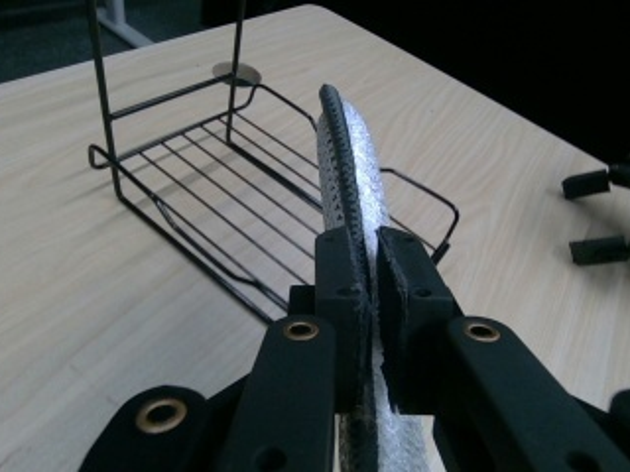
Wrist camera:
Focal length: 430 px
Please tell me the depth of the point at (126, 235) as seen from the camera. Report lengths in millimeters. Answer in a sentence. The distance from the camera to the point at (126, 235) is 277 mm.
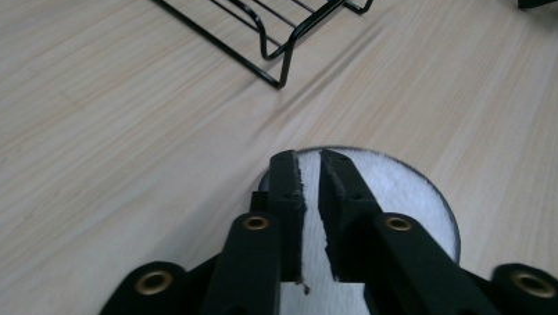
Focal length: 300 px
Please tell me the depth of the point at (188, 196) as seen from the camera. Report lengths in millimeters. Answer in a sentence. The distance from the camera to the point at (188, 196) is 149 mm.
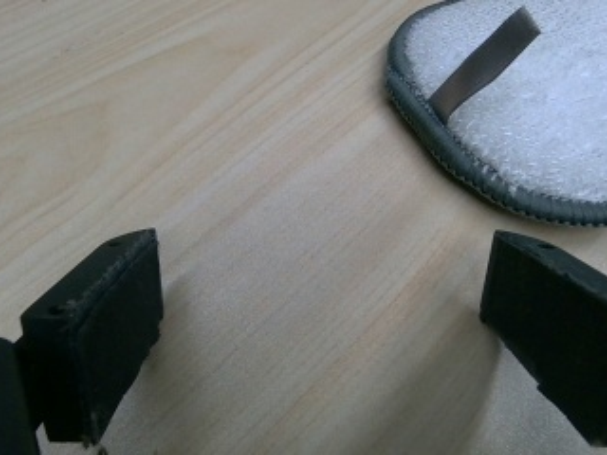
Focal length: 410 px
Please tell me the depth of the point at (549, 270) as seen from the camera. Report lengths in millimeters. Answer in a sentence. The distance from the camera to the point at (549, 270) is 76 mm.
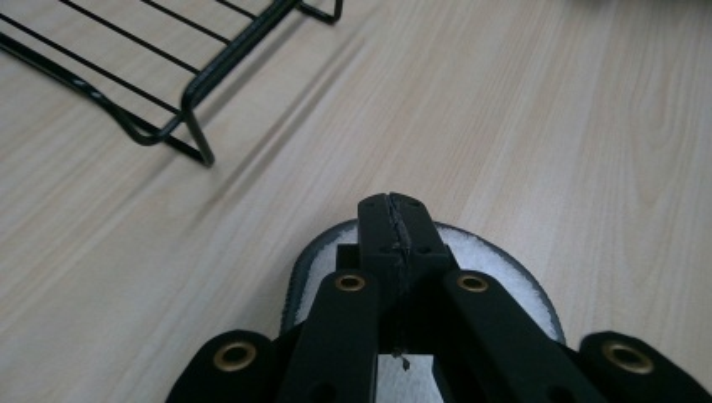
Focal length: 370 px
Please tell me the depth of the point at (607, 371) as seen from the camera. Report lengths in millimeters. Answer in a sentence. The distance from the camera to the point at (607, 371) is 53 mm.
